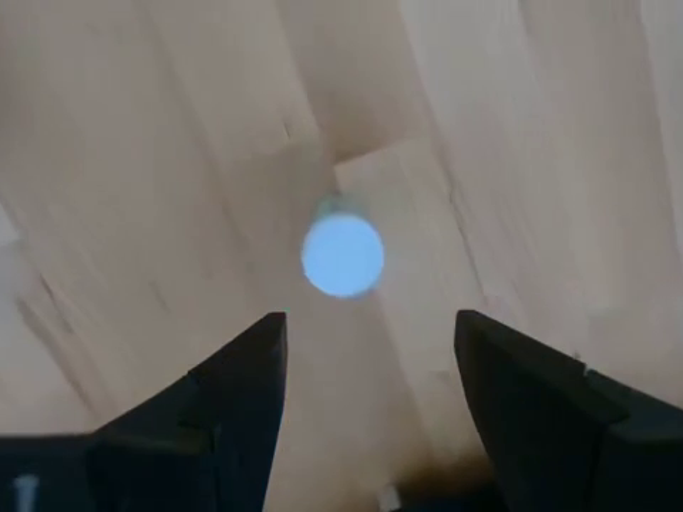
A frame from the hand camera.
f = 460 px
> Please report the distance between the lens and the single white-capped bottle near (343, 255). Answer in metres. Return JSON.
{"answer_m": 0.143}
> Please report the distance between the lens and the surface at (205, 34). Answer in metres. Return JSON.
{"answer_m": 0.183}
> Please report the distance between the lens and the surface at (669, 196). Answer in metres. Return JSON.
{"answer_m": 0.207}
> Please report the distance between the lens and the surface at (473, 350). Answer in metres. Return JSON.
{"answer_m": 0.096}
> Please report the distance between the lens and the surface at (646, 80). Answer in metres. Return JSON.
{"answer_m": 0.192}
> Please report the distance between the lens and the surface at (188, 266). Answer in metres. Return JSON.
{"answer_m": 0.209}
